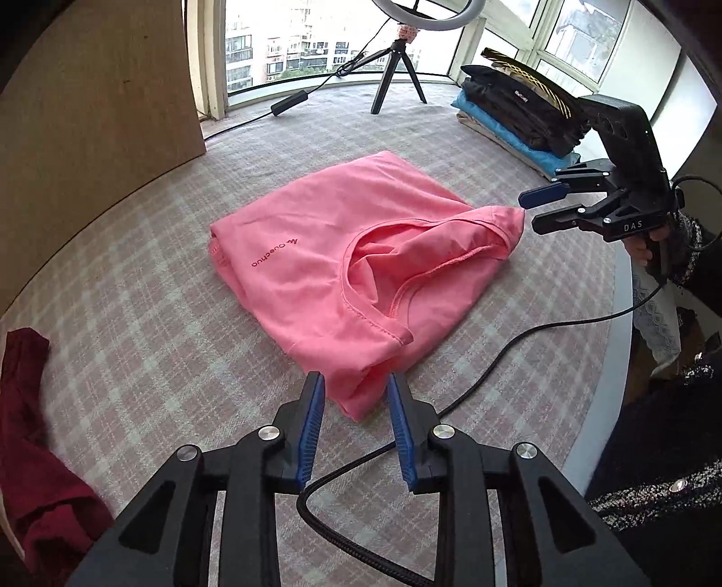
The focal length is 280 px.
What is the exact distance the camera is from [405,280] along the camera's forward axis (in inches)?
8.81

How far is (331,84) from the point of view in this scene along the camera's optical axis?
48.6 cm

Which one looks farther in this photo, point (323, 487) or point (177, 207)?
point (177, 207)

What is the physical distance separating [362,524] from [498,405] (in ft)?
0.46

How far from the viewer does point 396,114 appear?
1.421ft

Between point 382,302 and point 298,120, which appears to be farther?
point 298,120

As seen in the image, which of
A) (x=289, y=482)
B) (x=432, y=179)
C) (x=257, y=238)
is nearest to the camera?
(x=289, y=482)

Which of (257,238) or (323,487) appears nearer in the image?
(323,487)

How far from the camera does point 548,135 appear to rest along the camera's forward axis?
360 mm

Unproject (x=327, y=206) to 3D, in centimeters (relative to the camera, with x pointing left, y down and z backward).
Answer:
(2.8, -9.2, -24.9)

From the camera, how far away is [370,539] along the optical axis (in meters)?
0.14

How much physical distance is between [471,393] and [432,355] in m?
0.04

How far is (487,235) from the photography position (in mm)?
234

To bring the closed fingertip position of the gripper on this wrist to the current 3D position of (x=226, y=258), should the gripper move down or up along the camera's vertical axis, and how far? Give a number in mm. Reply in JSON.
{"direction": "up", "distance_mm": 73}

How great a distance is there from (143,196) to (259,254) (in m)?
0.23

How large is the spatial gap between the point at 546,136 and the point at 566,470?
21.28 inches

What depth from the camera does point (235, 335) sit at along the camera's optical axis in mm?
203

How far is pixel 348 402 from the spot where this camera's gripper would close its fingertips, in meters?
0.05

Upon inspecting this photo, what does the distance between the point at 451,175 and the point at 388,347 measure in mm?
294

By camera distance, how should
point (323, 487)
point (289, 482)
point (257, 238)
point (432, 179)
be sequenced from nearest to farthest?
point (289, 482) < point (323, 487) < point (257, 238) < point (432, 179)

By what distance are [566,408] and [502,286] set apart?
0.14 m

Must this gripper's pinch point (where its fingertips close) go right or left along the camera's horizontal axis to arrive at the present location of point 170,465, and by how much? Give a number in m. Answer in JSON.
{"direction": "left", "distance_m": 0.053}

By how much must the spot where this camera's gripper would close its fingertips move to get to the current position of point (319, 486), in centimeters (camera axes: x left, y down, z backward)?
(2.5, 8.6, -2.4)

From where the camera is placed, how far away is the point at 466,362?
0.21 metres

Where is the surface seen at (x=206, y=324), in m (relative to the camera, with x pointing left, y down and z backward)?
(0.123, 0.017, -0.203)

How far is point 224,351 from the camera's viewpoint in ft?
0.64

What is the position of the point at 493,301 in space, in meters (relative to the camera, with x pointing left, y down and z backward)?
(-0.129, -0.002, -0.241)
